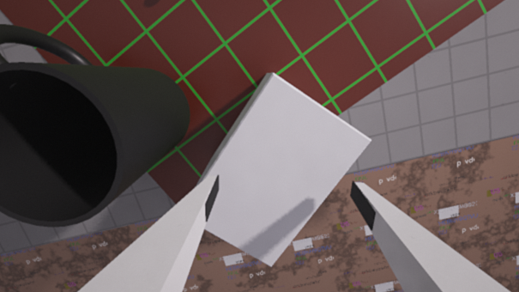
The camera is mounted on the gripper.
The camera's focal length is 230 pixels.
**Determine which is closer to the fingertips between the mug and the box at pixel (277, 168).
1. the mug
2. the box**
2

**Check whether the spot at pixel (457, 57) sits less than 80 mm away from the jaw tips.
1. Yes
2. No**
2

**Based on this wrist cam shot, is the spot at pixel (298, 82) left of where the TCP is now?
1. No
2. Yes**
1

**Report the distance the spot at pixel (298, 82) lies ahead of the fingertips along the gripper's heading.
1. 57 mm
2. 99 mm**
2

